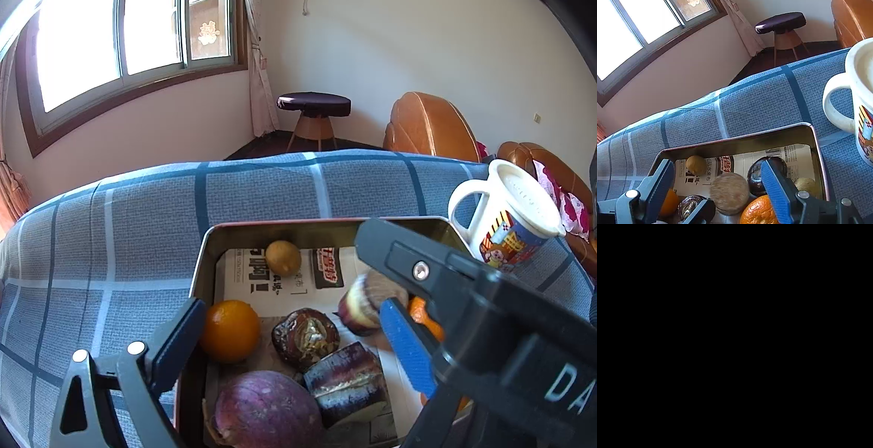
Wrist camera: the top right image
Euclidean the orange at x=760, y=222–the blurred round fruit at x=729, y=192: 0.044 m
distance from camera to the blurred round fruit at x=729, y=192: 0.134 m
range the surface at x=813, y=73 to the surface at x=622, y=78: 1.275 m
